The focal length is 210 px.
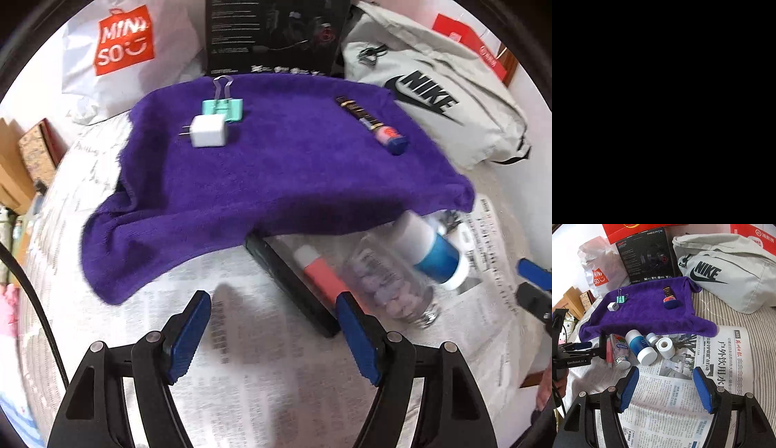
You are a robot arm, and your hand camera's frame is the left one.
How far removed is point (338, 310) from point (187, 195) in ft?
0.445

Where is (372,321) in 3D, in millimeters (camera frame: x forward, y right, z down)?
(83, 45, 37)

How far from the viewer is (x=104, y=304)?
114mm

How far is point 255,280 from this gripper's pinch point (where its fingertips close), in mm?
16

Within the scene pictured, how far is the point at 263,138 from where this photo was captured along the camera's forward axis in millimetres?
193

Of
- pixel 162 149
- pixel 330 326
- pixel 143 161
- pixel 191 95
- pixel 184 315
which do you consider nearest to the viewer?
pixel 184 315

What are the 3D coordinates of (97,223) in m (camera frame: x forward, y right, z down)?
(0.099, -0.110, -0.010)

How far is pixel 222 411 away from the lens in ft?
0.310

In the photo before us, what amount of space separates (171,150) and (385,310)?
231 millimetres

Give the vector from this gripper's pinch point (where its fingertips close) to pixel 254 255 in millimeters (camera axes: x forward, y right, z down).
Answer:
(5, -12, -25)

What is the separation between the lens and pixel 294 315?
130 mm

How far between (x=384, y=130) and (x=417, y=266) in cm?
16.5

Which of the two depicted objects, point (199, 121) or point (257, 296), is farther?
point (199, 121)

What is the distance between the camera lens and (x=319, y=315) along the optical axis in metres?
0.119

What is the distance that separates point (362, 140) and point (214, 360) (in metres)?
0.254

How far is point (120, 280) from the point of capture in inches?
4.41

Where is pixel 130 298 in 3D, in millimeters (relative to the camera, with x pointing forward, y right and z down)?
(121, -101, 42)

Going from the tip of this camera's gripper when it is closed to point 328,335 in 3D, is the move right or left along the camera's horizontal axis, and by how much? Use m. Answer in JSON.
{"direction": "right", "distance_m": 0.034}

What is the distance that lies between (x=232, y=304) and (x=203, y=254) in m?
0.040

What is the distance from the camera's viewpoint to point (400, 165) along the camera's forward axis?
200mm

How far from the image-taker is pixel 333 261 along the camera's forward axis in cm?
14.8

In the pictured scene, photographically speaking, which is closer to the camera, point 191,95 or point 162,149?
point 162,149

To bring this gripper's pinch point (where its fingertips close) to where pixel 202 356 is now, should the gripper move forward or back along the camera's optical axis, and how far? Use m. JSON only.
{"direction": "back", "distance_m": 0.019}

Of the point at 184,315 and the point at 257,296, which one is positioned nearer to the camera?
the point at 184,315

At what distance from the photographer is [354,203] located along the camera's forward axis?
0.422 feet

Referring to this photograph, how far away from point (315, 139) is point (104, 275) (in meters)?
0.219

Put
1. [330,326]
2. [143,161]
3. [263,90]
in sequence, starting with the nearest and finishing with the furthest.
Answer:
1. [330,326]
2. [143,161]
3. [263,90]
